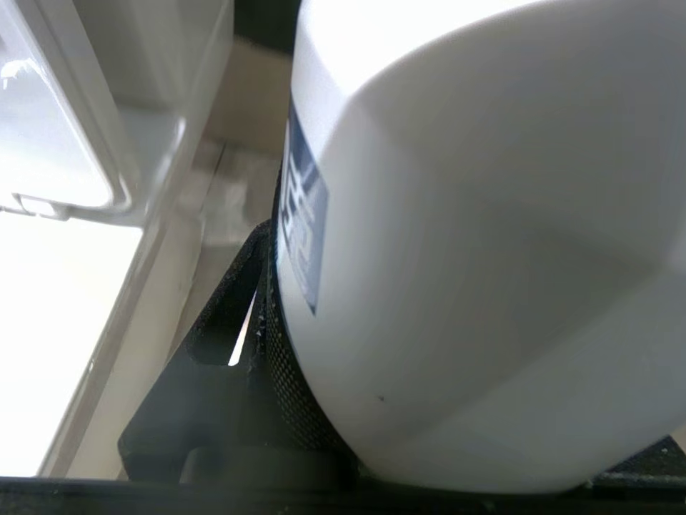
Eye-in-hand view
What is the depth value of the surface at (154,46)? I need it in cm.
Around 29.2 centimeters.
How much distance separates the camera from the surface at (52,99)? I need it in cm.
It's 22.4 centimeters away.
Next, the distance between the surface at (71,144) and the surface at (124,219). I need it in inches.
About 3.3 inches, straight-line.
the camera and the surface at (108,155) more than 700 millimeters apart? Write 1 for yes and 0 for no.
0
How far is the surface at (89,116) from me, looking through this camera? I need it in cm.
Maybe 24.4 centimeters.
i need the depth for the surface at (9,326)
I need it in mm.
301 millimeters from the camera.
